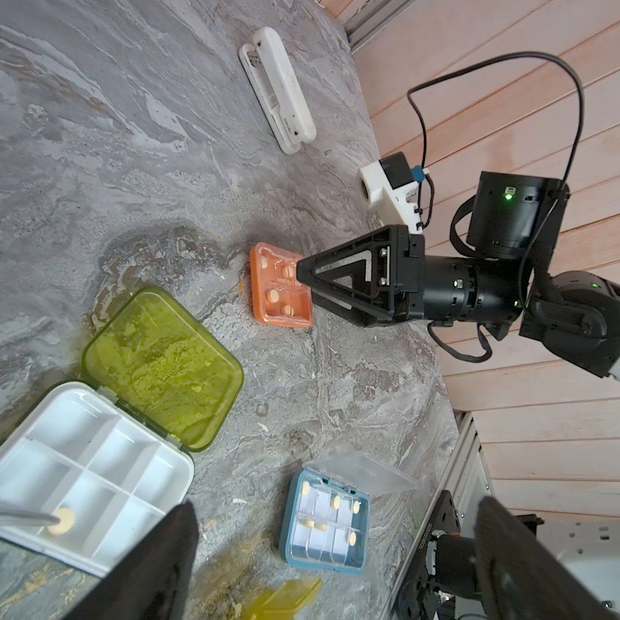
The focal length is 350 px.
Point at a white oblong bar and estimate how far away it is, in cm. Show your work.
Location: (277, 88)
Edge pixels: (257, 99), (298, 81)
Size in pixels = √((298 − 257)² + (99 − 81)²) = 45 px
Physical size ≈ 4.5 cm
Distance from the camera = focal length × physical size ÷ size in pixels = 350 × 4.5 ÷ 45 = 35.0 cm
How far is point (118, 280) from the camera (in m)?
0.223
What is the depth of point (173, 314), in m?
0.240
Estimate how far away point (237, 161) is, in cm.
32.8
